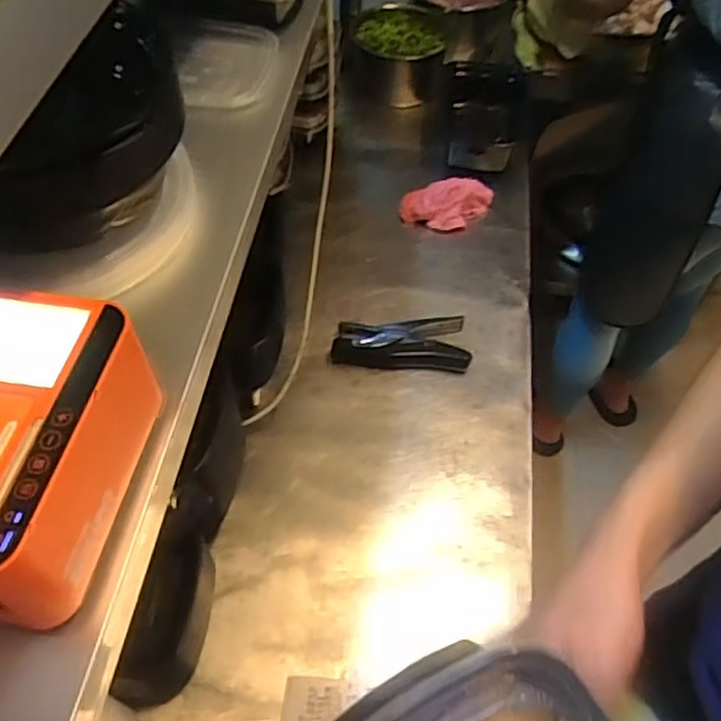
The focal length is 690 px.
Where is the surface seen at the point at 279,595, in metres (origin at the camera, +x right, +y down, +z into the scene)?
(-0.082, 0.237, 0.693)

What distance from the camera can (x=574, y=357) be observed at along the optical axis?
147.1cm

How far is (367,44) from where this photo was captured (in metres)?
1.19

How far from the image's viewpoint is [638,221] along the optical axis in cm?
108.2

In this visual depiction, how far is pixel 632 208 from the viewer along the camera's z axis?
107.5 centimetres

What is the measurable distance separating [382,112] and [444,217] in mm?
293

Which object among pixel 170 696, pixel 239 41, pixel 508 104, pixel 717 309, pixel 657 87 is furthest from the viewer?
pixel 717 309

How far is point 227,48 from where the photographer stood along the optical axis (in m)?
0.76

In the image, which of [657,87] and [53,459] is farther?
[657,87]

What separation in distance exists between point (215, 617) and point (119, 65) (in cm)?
51.1

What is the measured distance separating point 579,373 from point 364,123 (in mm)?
705

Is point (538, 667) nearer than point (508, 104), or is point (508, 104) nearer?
point (538, 667)

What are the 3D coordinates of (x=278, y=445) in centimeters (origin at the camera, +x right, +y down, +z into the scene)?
(-9.3, 9.7, 78.8)

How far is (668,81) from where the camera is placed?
0.93m

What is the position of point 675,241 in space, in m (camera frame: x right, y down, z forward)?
(0.486, -0.184, 1.072)

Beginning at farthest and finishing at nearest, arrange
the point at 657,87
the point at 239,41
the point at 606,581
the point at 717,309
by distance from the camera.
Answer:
the point at 717,309
the point at 657,87
the point at 239,41
the point at 606,581

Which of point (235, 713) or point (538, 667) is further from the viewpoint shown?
point (235, 713)

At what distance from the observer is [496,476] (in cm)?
79.0

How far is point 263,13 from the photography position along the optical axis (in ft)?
2.54

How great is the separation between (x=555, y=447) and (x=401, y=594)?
1.15 meters

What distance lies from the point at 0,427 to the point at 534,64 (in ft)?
4.19

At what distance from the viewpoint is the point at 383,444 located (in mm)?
804

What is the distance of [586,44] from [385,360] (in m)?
0.65
